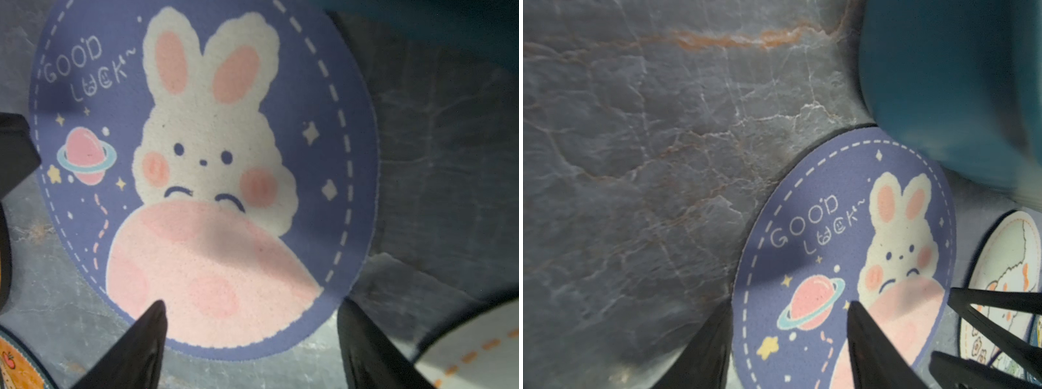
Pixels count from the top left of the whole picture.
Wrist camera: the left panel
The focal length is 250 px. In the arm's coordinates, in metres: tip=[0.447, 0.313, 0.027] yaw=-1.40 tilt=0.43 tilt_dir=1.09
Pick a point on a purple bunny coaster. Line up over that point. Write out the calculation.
Purple bunny coaster: pixel (210, 146)
Where the gripper would land: (259, 301)
Offset right in the picture ≈ -0.021 m
Offset up in the picture ≈ 0.060 m
Picture right, in the arm's axes = (cos(yaw), sin(yaw)) = (cos(-1.40), sin(-1.40)) = (0.170, -0.985)
Picture up, in the arm's axes = (-sin(yaw), cos(yaw)) = (0.985, 0.170)
Move = offset right × picture right + offset up × picture up = -0.021 × (0.170, -0.985) + 0.060 × (0.985, 0.170) = (0.056, 0.031) m
Goal = tip + move = (0.447, 0.313) + (0.056, 0.031) = (0.503, 0.344) m
Distance to move = √(0.056² + 0.031²) = 0.064 m
Lined up before the move (within 0.02 m)? 0.064 ≥ 0.02, so no
